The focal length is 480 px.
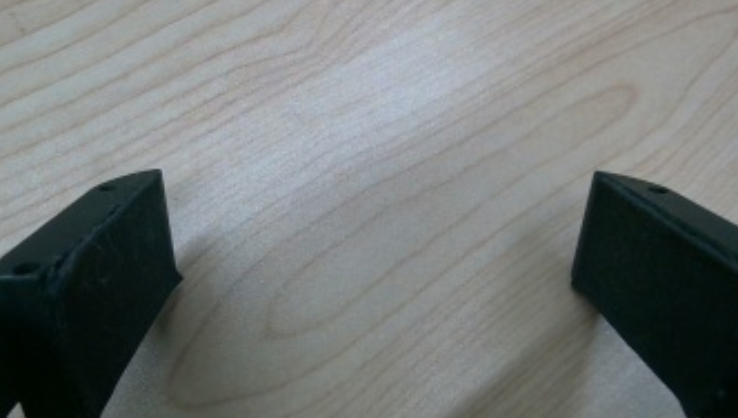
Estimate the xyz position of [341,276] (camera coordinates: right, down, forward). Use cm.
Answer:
(-0.6, 1.4, 10.0)

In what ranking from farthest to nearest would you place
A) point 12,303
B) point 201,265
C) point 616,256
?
point 201,265
point 616,256
point 12,303

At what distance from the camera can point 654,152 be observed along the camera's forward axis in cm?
11.7

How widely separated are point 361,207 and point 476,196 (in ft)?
0.085

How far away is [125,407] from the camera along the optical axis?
88 millimetres

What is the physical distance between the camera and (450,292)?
3.95 inches

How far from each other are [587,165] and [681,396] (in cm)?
6.0

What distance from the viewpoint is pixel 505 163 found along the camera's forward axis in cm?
11.3

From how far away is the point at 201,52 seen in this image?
0.121m

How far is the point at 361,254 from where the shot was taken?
10.2 centimetres

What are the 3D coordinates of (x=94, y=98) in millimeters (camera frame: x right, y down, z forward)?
(-66, -27, 113)

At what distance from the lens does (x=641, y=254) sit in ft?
0.238

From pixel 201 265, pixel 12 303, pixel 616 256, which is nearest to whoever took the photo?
pixel 12 303

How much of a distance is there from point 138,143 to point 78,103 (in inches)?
0.77

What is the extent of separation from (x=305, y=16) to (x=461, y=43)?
0.041 m

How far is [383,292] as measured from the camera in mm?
100

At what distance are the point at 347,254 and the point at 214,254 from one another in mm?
28

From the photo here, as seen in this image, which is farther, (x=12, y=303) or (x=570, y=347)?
(x=570, y=347)

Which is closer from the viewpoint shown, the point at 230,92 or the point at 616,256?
the point at 616,256

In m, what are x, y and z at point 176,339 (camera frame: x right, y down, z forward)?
(-0.038, 0.026, 0.093)

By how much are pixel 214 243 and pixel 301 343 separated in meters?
0.028

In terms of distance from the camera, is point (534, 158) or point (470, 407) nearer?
point (470, 407)

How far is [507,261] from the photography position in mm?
104
